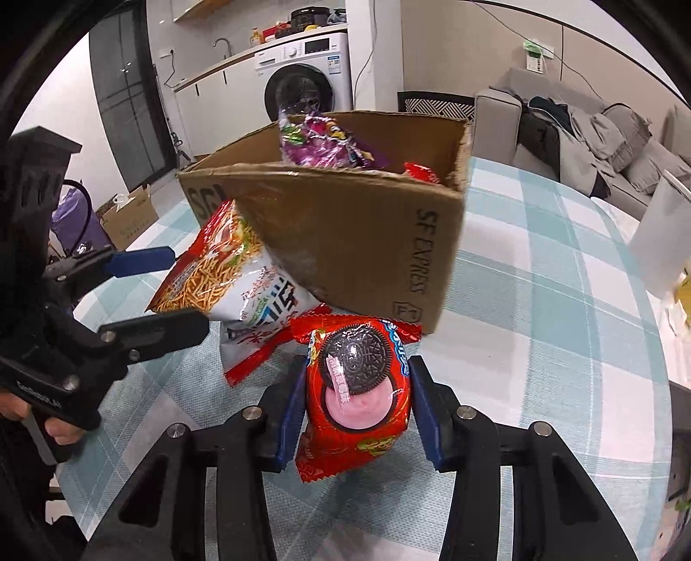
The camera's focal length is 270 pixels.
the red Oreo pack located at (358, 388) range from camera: 98 millimetres
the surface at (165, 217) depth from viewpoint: 349 millimetres
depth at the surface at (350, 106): 1329 millimetres
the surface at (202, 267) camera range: 129 millimetres
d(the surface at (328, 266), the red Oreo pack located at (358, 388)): 86 millimetres
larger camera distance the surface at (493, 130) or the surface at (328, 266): The surface at (493, 130)
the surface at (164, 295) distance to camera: 125 millimetres
